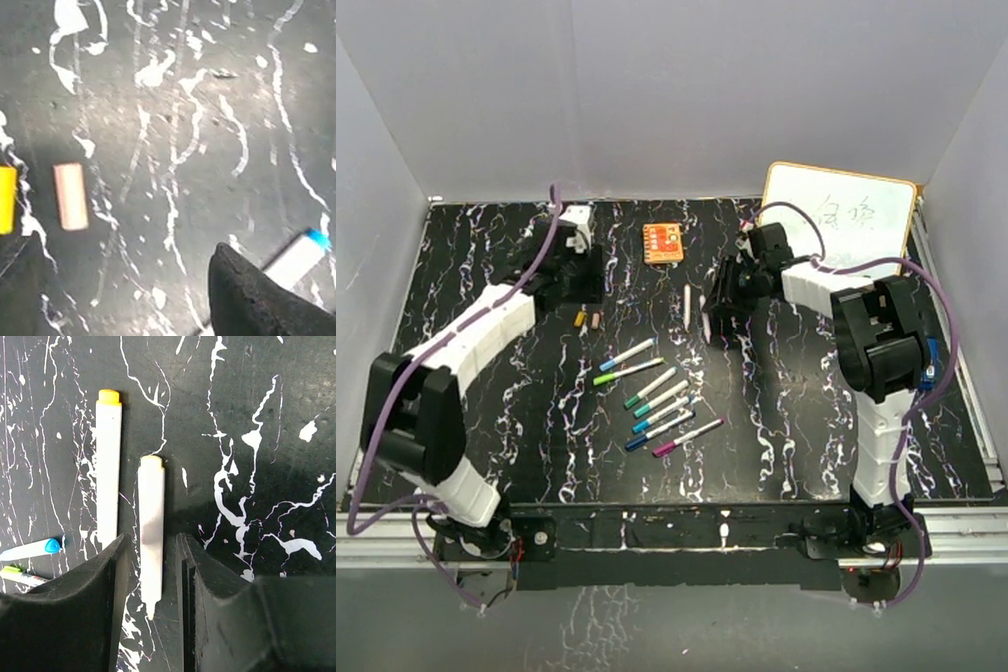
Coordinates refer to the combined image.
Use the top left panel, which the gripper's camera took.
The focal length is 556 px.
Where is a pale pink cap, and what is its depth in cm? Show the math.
Pixel: (69, 195)
Opposite edges: (67, 164), (75, 230)
Size in pixels = sqrt((75 - 67)**2 + (230 - 164)**2) = 66 px
Actual size ~ 3.1 cm
Depth = focal length * actual size / size in pixels = 556 * 3.1 / 66 = 26.1 cm
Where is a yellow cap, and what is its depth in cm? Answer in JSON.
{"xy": [0, 198], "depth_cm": 25.3}
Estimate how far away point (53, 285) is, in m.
0.268
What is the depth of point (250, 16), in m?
0.274
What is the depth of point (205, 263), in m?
0.278
